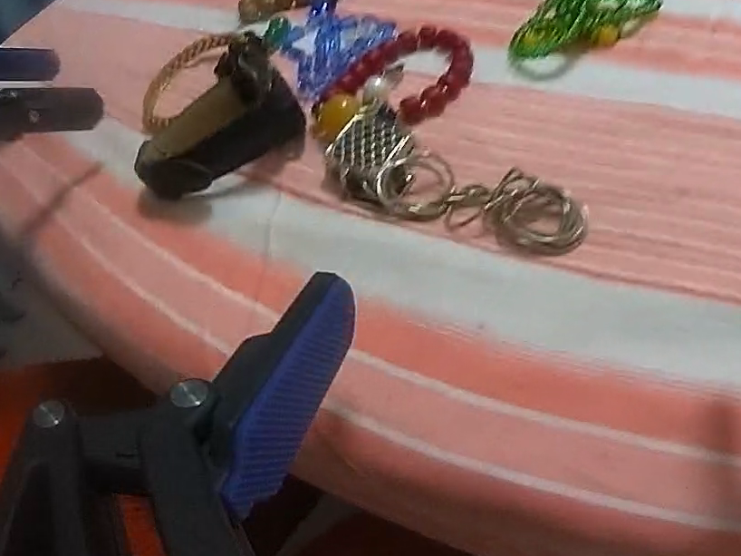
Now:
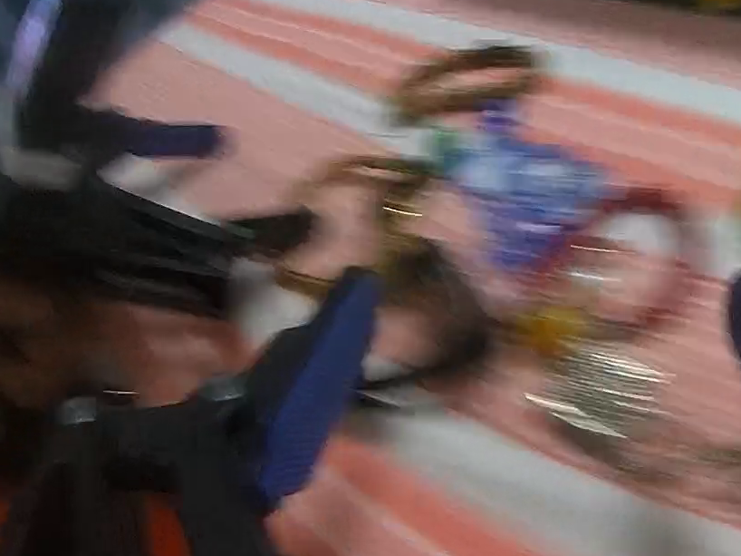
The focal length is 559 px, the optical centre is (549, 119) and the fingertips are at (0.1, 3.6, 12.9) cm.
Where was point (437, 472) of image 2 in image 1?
[246, 232]
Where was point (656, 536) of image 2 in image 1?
[421, 261]
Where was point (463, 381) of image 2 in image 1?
[272, 165]
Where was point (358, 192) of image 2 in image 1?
[205, 66]
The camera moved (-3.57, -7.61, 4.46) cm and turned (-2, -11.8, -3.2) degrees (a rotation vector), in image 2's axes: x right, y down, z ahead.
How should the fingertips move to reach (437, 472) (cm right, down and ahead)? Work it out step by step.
Same point in image 1: (246, 232)
Lens distortion: too large to triangulate
Estimated depth ≈ 13.7 cm
Right of the camera ≈ -3.3 cm
Down from the camera ≈ 10.3 cm
From the fingertips = (right, down, depth) − fingertips = (-3.3, 10.3, 13.7) − (0.1, 3.6, 12.9) = (-3.4, 6.7, 0.8) cm
Between the fingers? no
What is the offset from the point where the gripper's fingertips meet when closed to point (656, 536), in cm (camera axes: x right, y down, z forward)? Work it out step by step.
Same point in image 1: (421, 261)
Lens distortion: too large to triangulate
Estimated depth ≈ 11.6 cm
Right of the camera ≈ 2.8 cm
Down from the camera ≈ 11.1 cm
From the fingertips = (right, down, depth) − fingertips = (2.8, 11.1, 11.6) − (0.1, 3.6, 12.9) = (2.7, 7.5, -1.3) cm
Between the fingers? no
